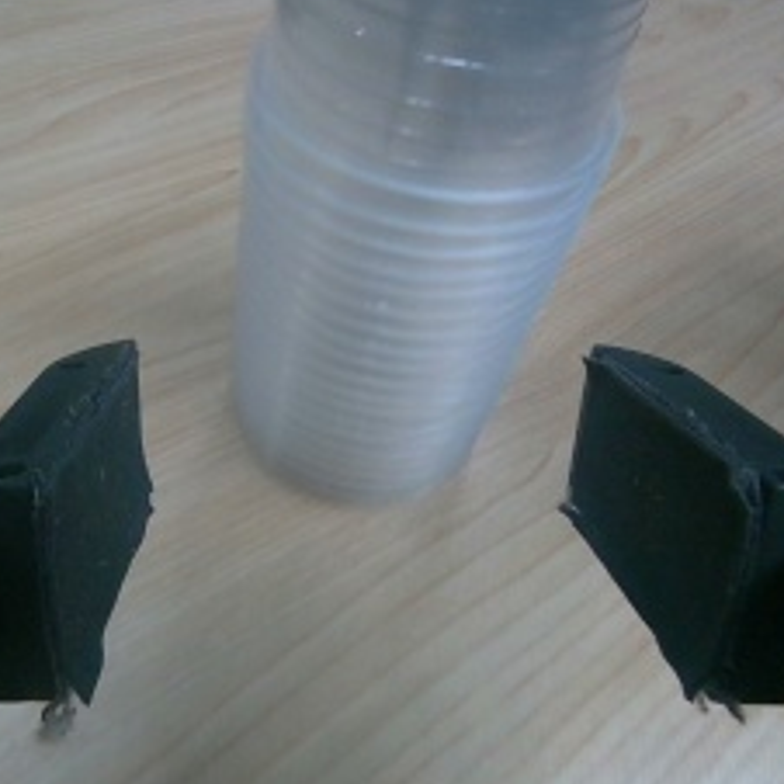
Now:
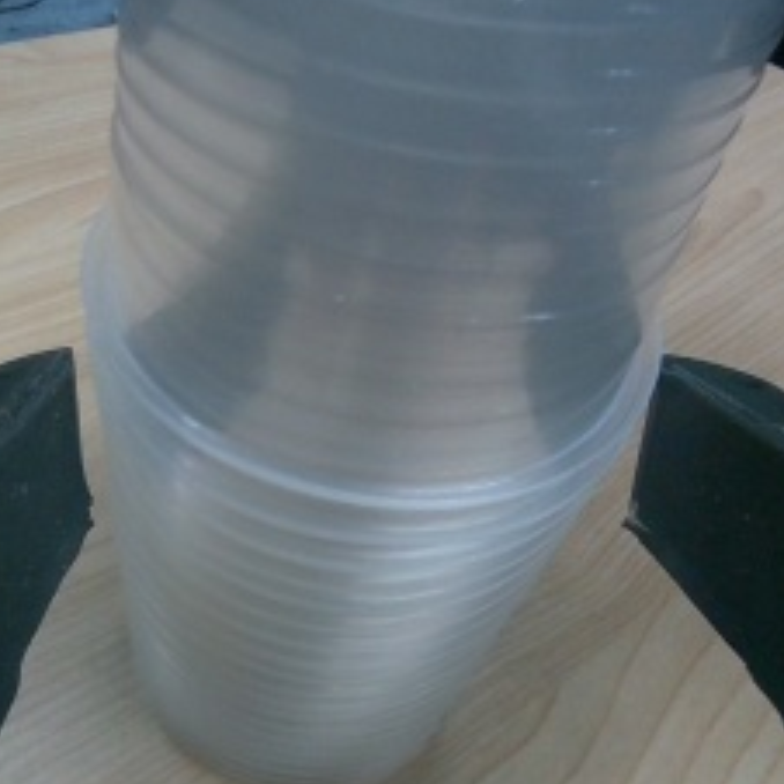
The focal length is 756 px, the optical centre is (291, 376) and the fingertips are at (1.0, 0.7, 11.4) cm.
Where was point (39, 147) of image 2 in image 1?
[113, 51]
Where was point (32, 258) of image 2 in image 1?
[122, 140]
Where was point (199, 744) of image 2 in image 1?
[288, 472]
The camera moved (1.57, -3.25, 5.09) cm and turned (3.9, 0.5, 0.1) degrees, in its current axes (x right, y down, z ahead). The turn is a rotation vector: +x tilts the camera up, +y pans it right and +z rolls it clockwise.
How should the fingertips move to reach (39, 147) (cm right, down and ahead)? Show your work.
In image 1: (113, 51)
Lens distortion: small
With the camera's turn undone = (113, 51) rotated by (-3.9, -0.5, -0.1) degrees = (110, 110)
Parallax in x = 110 - 39 = 71 px
Pixels from centre = 110 - 291 = -181 px
Depth = (focal length × move right - pixels from centre × move ahead) / parallax = (756 × 1.57 - (-181) × 5.09) / 71 = (1186.92 - (-921.29)) / 71 = 2108.21 / 71 = 29.7 cm
Right of the camera = (x - centre x) × depth / focal length = (39 - 291) × 29.7 / 756 = -9.9 cm
Down from the camera = (y - centre y) × depth / focal length = (147 - 376) × 29.7 / 756 = -9.0 cm
Offset = (right, down, depth) - fingertips = (-9.9, -9.0, 29.7) - (1.0, 0.7, 11.4) = (-10.9, -9.7, 18.3) cm
Would closing now pinch that exact spot? no
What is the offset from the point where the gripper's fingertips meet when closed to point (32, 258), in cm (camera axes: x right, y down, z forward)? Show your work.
In image 1: (122, 140)
Lens distortion: small
With the camera's turn undone = (122, 140) rotated by (-3.9, -0.5, -0.1) degrees = (118, 195)
Parallax in x = 118 - 32 = 86 px
Pixels from centre = 118 - 291 = -173 px
Depth = (focal length × move right - pixels from centre × move ahead) / parallax = (756 × 1.57 - (-173) × 5.09) / 86 = (1186.92 - (-880.57)) / 86 = 2067.49 / 86 = 24.0 cm
Right of the camera = (x - centre x) × depth / focal length = (32 - 291) × 24.0 / 756 = -8.2 cm
Down from the camera = (y - centre y) × depth / focal length = (258 - 376) × 24.0 / 756 = -3.7 cm
Offset = (right, down, depth) - fingertips = (-8.2, -3.7, 24.0) - (1.0, 0.7, 11.4) = (-9.2, -4.4, 12.6) cm
Would closing now pinch that exact spot? no
